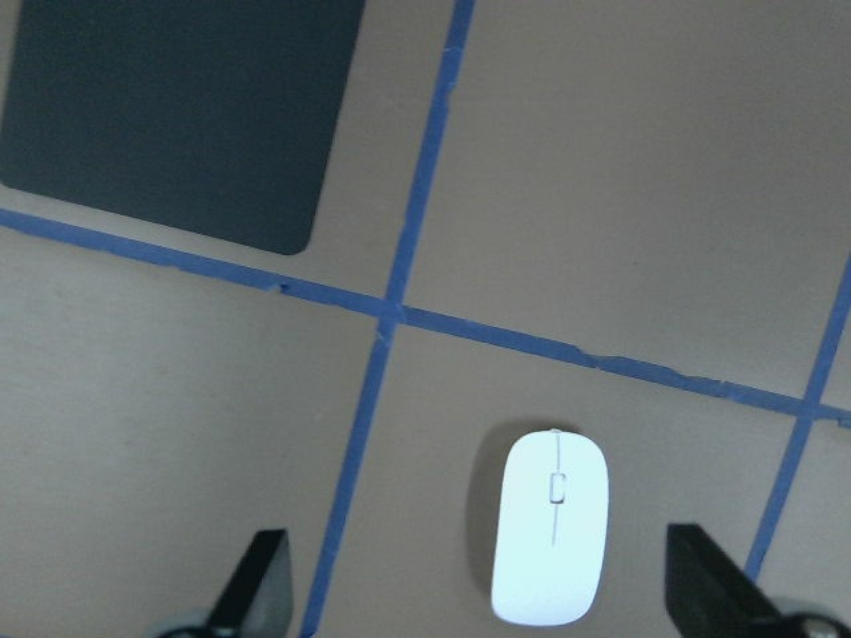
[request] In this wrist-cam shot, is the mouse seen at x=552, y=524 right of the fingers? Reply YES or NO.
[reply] YES
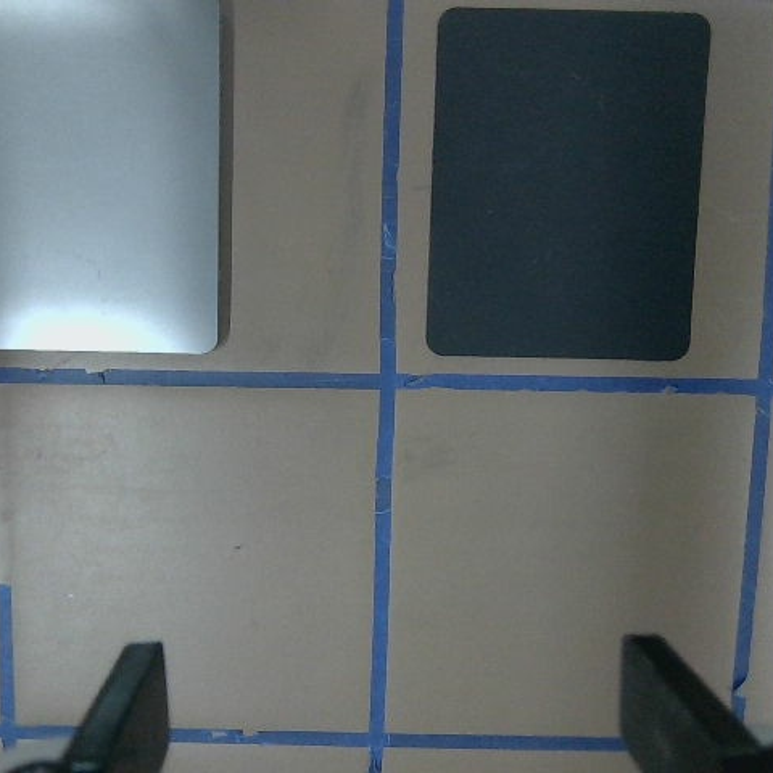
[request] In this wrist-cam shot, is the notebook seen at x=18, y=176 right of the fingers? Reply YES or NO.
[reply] NO
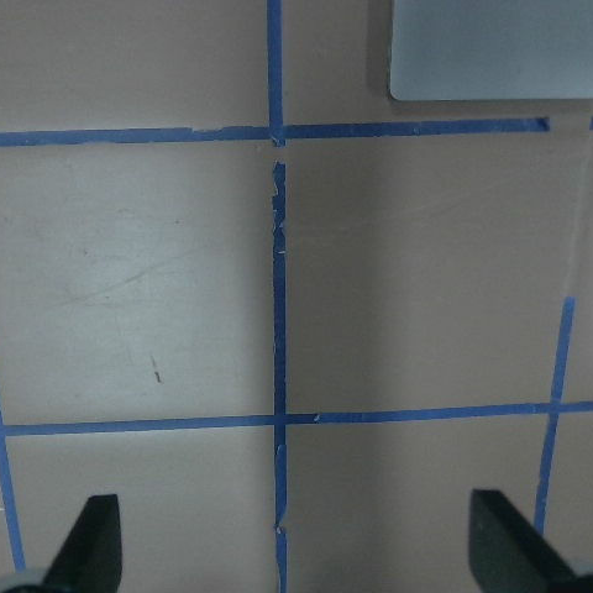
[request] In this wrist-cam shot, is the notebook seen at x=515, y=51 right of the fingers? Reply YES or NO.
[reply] YES
